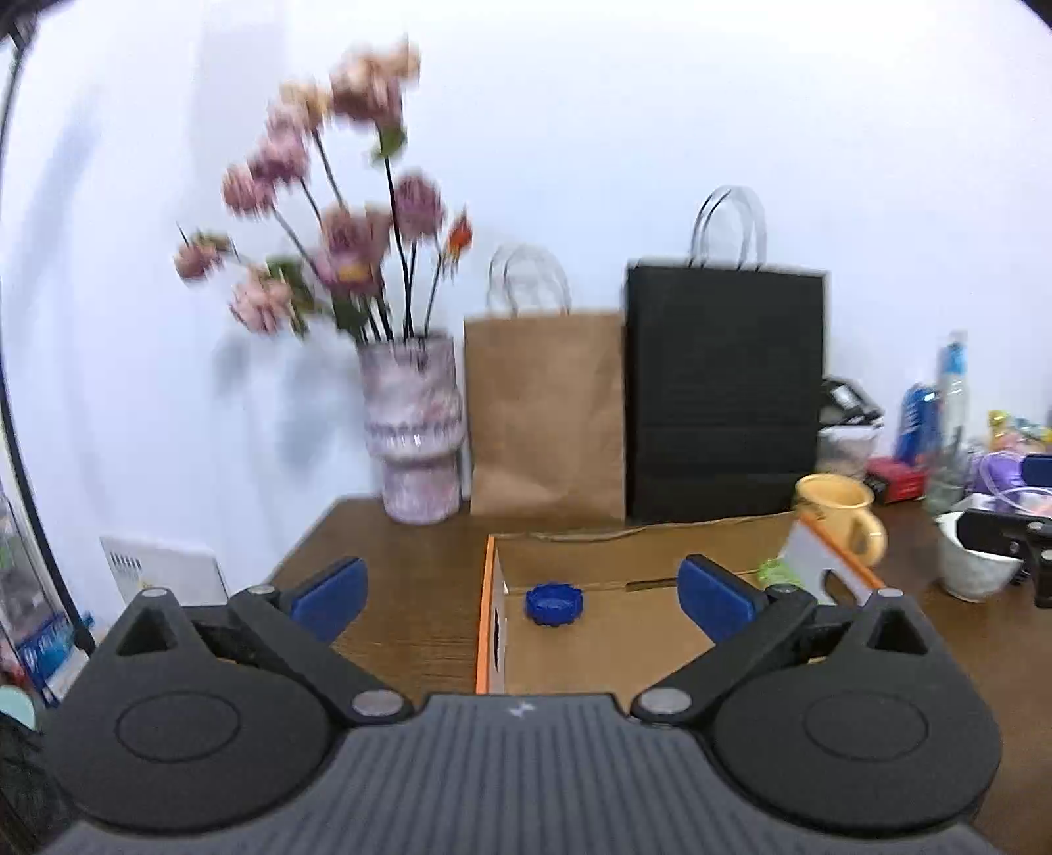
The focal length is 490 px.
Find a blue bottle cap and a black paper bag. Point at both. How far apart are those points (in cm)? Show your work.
Blue bottle cap: pixel (554, 604), depth ≈ 42.5 cm
Black paper bag: pixel (724, 395), depth ≈ 55.6 cm
Offset across the image ≈ 29.3 cm
Depth offset = 55.6 − 42.5 = 13.1 cm
Total distance = √(offset across the image² + depth offset²) = √(29.3² + 13.1²) = 32.1 cm
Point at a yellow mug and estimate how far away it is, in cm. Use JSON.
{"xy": [842, 517], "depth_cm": 45.1}
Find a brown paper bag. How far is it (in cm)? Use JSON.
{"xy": [546, 415], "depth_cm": 62.2}
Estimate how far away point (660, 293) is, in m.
0.535
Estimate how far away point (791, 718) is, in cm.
5.0
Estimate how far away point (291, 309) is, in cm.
50.2
